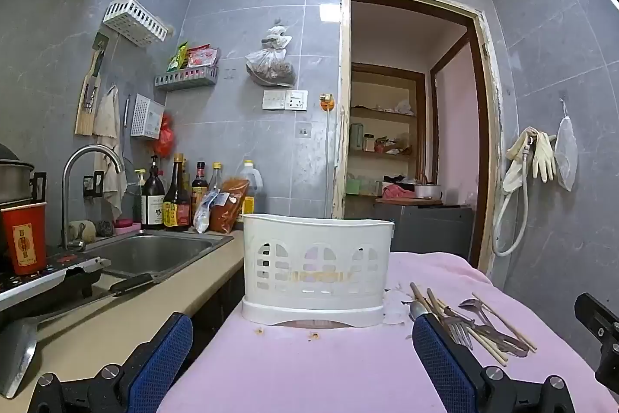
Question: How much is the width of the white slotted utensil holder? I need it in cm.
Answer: 11.7 cm

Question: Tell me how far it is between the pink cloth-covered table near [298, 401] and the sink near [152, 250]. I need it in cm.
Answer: 75.6 cm

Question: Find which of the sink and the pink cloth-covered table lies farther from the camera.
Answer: the sink

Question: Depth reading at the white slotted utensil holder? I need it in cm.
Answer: 30.1 cm

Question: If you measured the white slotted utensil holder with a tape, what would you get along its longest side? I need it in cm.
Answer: 17.7 cm

